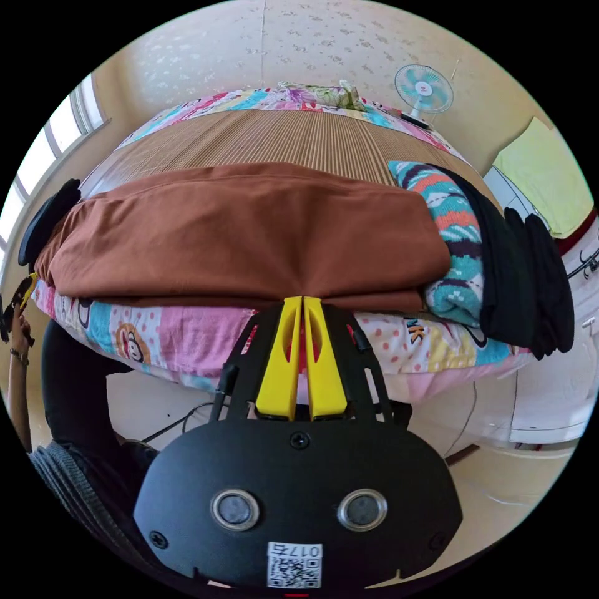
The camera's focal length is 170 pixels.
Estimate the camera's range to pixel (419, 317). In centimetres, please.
23.4 cm, roughly.
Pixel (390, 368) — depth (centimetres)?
It's about 20.9 cm away.
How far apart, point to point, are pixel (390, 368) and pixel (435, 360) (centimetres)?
I'd say 8.0 cm.
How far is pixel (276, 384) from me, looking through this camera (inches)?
Roughly 2.6 in.
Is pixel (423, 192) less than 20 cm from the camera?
No.
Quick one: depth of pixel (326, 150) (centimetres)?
Estimated at 36.9 cm.
